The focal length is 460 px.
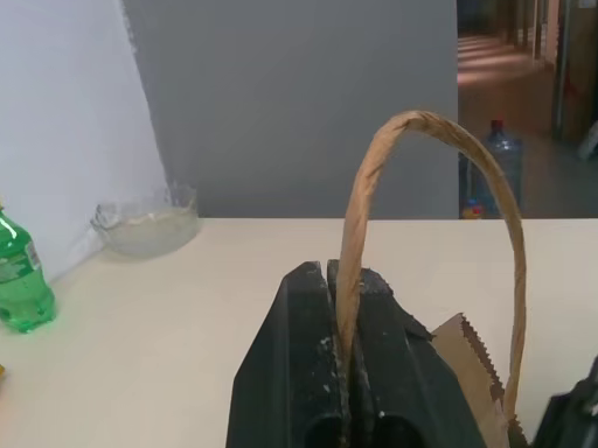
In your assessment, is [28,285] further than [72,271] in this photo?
No

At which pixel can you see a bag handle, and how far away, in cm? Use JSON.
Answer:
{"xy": [353, 244], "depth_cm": 7.2}

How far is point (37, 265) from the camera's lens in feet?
1.74

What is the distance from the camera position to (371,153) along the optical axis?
0.07 meters

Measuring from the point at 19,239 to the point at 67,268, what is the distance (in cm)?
17.4

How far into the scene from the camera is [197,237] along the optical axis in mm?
728

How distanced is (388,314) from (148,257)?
0.65 m

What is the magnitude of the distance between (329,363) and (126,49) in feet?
2.75

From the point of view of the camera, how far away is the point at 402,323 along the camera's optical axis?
2.75 inches

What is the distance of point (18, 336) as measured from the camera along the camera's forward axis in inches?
20.78

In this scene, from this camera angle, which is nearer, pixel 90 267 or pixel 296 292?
pixel 296 292

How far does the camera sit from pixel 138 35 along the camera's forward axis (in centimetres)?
78.6

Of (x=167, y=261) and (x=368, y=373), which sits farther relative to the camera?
(x=167, y=261)

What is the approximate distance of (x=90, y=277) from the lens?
649mm

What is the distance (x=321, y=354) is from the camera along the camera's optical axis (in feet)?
0.21

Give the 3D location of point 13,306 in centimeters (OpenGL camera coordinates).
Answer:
(-32.8, -9.5, -51.8)

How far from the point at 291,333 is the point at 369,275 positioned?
0.02 metres

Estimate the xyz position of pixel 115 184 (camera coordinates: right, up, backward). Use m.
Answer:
(-0.305, 0.065, -0.760)
